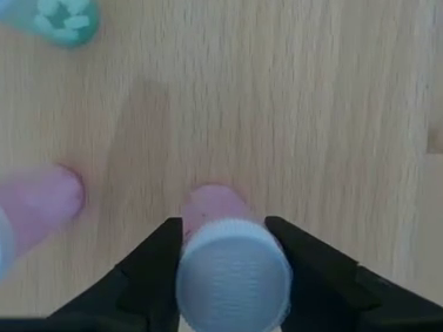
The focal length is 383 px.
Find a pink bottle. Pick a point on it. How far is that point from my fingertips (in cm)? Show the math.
Where the fingertips would meet: at (228, 235), depth ≈ 10.9 cm
Pink bottle: at (225, 269), depth ≈ 7.9 cm
Ahead = object depth - fingertip depth = 7.9 - 10.9 = -3.0 cm
Right of the fingertips ≈ -0.4 cm
Down from the fingertips ≈ 0.2 cm
Straight-line distance = √(ahead² + right² + down²) = √((-3.0)² + (-0.4)² + 0.2²) = 3.0 cm
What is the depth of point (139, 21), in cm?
13.7
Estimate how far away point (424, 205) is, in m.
0.181
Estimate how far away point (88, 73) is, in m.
0.142
